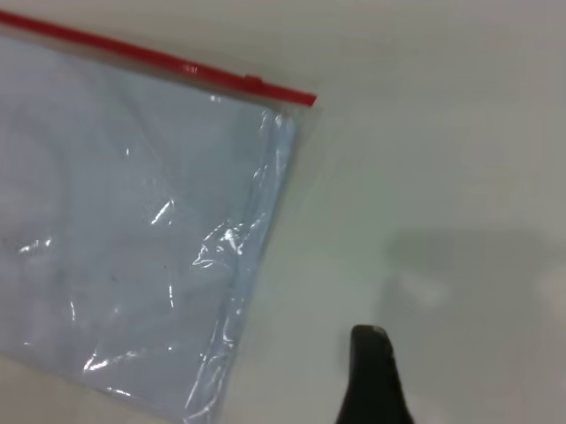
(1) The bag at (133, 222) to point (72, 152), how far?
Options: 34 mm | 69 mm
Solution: 69 mm
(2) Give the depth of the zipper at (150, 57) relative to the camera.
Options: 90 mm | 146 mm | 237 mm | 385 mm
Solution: 385 mm
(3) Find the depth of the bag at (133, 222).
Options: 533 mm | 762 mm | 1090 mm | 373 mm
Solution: 373 mm
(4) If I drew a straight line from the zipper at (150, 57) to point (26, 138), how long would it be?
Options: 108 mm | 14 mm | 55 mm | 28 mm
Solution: 108 mm
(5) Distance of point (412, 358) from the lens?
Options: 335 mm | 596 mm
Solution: 335 mm
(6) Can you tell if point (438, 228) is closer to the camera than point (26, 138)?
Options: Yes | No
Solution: Yes
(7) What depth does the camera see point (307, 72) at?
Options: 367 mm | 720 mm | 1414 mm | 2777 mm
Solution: 367 mm
